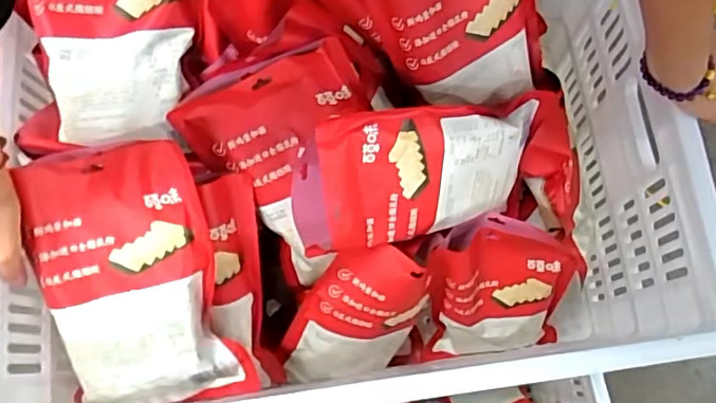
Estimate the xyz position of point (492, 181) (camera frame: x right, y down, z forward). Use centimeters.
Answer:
(14.9, -2.2, 66.9)

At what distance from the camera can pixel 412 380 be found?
0.587m

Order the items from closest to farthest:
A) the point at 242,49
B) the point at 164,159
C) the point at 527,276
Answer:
the point at 164,159 < the point at 242,49 < the point at 527,276

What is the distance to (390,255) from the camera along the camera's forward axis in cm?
65.5

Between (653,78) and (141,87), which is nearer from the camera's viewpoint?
(653,78)

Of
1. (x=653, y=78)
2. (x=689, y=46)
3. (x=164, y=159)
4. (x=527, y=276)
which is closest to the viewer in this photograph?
(x=689, y=46)

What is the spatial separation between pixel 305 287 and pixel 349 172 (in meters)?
0.214

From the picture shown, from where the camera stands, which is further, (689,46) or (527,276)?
(527,276)

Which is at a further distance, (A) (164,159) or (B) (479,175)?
(B) (479,175)

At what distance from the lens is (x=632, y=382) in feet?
4.171

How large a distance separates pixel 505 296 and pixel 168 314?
0.383 m

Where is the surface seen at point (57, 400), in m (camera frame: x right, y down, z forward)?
(-0.298, 0.198, 0.659)

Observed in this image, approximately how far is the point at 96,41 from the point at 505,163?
1.413ft

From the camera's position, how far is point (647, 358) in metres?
0.510

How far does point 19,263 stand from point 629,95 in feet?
2.047

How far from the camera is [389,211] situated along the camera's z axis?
2.065 feet

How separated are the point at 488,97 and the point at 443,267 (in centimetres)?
19.9

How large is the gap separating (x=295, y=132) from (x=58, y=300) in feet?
0.882

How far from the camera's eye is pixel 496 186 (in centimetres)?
67.9

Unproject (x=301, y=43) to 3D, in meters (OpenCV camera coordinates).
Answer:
(-0.054, -0.155, 0.600)

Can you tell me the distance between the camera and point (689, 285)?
0.567 m

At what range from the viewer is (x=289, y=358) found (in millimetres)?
767

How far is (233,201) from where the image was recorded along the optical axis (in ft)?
2.142
